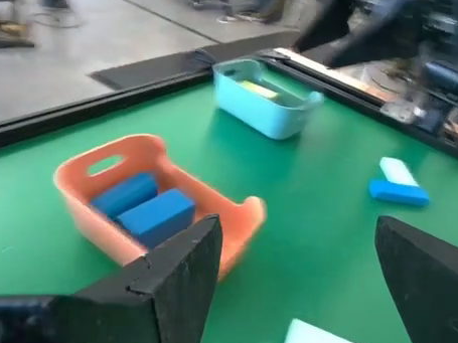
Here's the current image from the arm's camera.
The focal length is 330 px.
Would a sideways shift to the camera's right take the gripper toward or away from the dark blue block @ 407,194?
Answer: toward
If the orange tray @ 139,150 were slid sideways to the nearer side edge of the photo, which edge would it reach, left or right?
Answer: left
